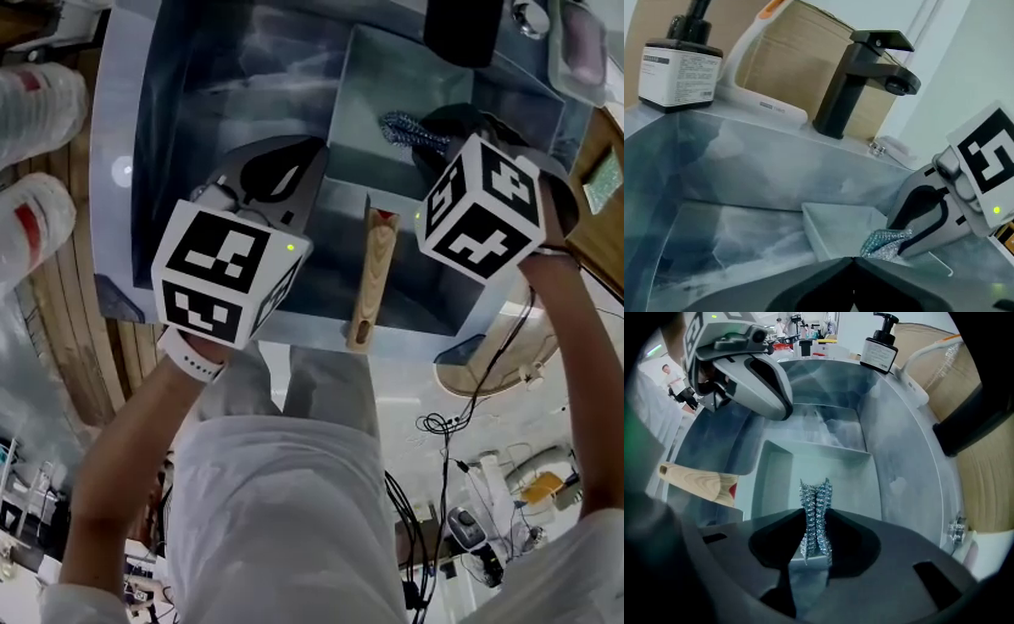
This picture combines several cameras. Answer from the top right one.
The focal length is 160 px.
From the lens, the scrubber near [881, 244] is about 16.6 cm away.
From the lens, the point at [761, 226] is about 21.6 cm away.
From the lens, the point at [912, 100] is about 38.1 cm away.
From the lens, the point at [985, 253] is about 12.8 cm away.
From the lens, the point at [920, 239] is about 14.1 cm away.
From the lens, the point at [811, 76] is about 30.2 cm away.
